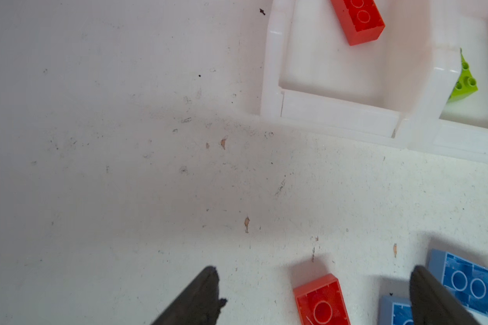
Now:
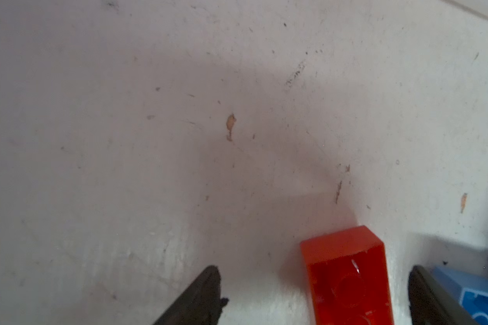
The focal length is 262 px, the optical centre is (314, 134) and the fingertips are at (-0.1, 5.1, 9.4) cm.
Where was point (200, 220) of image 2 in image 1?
[233, 284]
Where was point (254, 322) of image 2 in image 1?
out of view
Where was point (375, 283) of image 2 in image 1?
[337, 306]
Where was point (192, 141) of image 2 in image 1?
[226, 236]
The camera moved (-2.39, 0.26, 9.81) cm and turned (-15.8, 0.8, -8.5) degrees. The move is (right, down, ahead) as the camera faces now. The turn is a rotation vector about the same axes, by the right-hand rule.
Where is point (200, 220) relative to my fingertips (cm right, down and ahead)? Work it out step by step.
In image 1: (233, 284)
Lens distortion: small, but non-square pixels can throw off triangulation
Estimated depth ≈ 11.1 cm
Right of the camera ≈ -4.8 cm
Down from the camera ≈ 3.4 cm
From the fingertips = (right, down, depth) − fingertips = (-4.8, 3.4, 11.1) − (-0.1, 5.1, 9.4) = (-4.7, -1.7, 1.7) cm
Between the fingers? no
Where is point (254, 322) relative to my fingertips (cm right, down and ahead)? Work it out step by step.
In image 1: out of view, so can't triangulate
Estimated depth ≈ 11.7 cm
Right of the camera ≈ -2.7 cm
Down from the camera ≈ 7.9 cm
From the fingertips = (right, down, depth) − fingertips = (-2.7, 7.9, 11.7) − (-0.1, 5.1, 9.4) = (-2.6, 2.8, 2.3) cm
Between the fingers? no
